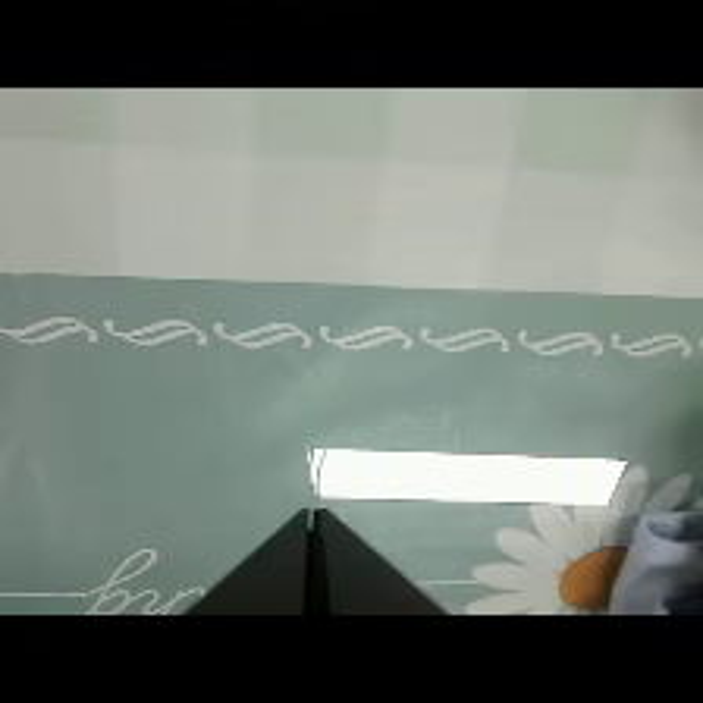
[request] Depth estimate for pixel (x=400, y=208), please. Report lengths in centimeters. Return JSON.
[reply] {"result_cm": 24.4}
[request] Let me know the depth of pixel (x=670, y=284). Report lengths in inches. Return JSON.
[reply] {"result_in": 10.8}
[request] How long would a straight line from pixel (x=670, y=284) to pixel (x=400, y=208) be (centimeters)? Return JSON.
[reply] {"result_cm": 11.3}
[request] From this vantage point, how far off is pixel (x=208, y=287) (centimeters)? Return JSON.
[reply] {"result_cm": 25.0}
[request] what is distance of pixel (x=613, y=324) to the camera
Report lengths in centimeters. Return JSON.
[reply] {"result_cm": 28.1}
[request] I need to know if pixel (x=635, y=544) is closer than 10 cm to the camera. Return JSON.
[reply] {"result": false}
